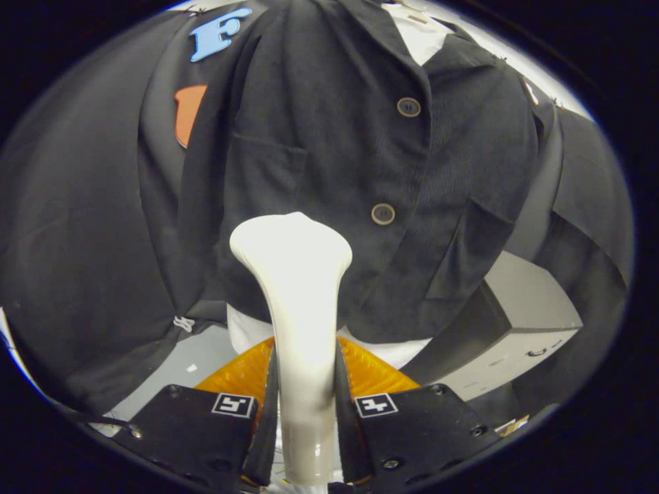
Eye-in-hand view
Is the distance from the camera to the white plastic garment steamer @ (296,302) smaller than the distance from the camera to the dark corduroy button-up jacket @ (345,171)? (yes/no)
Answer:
Yes
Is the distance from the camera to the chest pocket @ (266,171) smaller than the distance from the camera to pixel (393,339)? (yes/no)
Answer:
Yes
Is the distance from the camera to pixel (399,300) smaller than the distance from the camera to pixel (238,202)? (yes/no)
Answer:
No
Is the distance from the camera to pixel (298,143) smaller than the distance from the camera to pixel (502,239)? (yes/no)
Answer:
Yes
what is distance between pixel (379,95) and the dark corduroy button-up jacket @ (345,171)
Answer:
9.2 cm
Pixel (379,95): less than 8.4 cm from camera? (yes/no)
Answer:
No
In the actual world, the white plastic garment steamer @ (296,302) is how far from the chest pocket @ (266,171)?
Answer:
13.6 cm
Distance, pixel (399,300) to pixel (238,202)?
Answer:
22.0 cm
